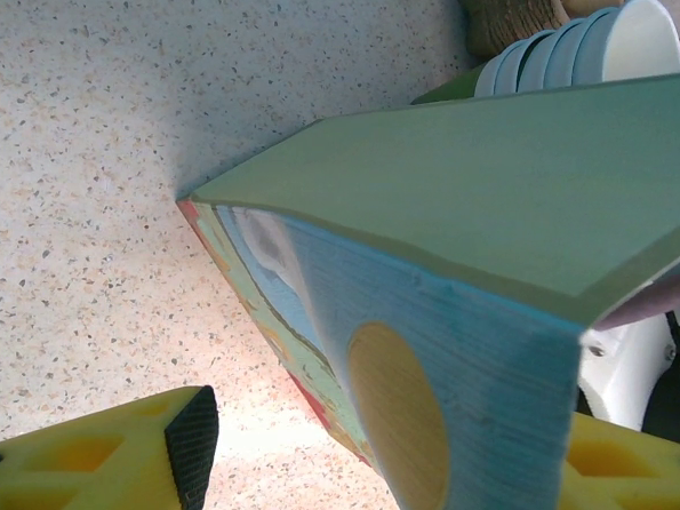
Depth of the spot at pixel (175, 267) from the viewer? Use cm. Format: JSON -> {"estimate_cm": 27.6}
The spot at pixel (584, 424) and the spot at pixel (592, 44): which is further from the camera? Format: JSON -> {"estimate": "spot at pixel (592, 44)"}
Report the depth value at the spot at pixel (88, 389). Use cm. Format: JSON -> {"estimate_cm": 25.5}
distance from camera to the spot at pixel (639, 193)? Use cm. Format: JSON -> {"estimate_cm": 6.2}
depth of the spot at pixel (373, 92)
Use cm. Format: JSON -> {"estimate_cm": 34.6}
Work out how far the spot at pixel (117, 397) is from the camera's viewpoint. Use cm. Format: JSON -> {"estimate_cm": 26.3}
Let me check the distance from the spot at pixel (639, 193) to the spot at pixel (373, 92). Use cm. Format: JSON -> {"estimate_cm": 30.9}
